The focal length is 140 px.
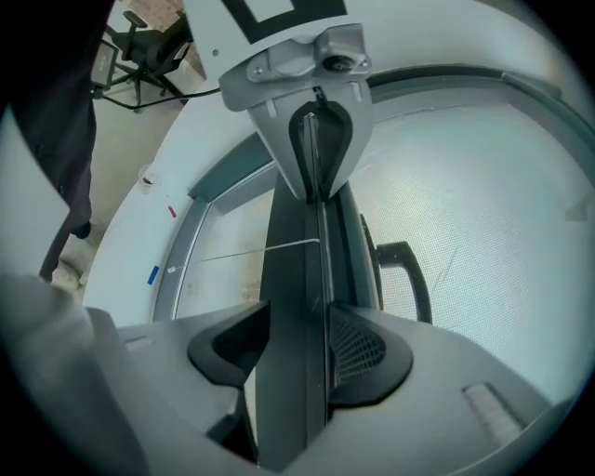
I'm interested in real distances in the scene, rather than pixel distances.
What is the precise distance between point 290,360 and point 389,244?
0.156 metres

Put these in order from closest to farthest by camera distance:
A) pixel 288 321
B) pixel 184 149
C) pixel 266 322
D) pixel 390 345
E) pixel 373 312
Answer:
pixel 390 345 → pixel 373 312 → pixel 266 322 → pixel 288 321 → pixel 184 149

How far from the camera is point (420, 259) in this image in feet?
0.456

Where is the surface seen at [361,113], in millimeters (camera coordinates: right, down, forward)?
(47, -93, 84)

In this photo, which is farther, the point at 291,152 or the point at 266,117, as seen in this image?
the point at 291,152

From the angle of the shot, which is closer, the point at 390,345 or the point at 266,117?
the point at 390,345

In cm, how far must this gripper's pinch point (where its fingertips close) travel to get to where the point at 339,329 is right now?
4.3

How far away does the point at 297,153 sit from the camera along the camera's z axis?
4.24 inches

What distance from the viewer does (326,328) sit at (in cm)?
10.4

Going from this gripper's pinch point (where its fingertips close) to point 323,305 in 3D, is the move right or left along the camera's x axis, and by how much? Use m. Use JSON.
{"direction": "right", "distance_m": 0.027}

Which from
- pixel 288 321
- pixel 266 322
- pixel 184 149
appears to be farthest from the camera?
pixel 184 149

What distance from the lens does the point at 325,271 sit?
12.2cm

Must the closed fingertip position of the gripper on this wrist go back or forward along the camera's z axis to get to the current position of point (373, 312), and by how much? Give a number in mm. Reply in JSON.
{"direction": "back", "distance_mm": 30}

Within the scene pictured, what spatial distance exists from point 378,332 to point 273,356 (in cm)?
11.8

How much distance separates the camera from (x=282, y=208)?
0.180m

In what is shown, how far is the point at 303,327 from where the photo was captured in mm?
112

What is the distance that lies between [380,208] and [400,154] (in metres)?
0.136

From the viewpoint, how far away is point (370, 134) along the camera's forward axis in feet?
0.320

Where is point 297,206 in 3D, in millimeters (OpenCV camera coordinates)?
(-3, -32, 160)

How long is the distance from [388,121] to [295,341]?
0.494 m

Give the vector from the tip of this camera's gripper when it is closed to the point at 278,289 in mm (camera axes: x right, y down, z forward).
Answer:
(-16, 4, 30)

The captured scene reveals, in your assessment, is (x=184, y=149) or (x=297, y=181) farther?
(x=184, y=149)

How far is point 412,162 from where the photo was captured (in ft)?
0.644

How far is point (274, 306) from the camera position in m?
0.133

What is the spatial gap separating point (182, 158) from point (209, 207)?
0.277 metres

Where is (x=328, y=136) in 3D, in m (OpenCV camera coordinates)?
(0.026, -0.091, 0.114)

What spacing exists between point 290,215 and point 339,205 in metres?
0.058
